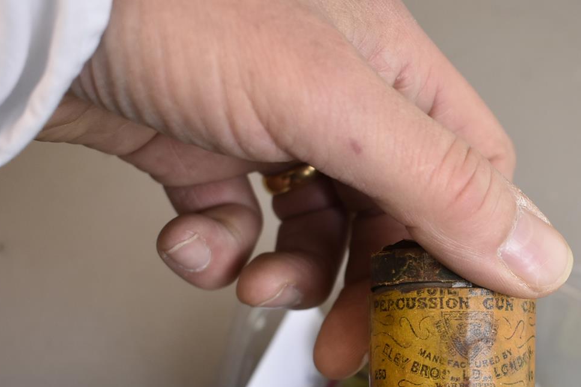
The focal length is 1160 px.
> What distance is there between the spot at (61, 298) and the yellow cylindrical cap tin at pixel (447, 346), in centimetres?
approx 15.3cm
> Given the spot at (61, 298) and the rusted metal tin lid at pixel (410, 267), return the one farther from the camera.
Probably the spot at (61, 298).
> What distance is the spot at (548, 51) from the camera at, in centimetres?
The depth is 41.9cm.
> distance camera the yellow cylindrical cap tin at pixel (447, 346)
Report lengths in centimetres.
24.9cm from the camera.
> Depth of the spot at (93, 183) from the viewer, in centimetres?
About 37.6cm from the camera.
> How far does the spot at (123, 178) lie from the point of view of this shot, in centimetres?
Maybe 37.9cm.
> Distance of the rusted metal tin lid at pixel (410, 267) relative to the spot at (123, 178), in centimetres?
Estimated: 16.3cm.
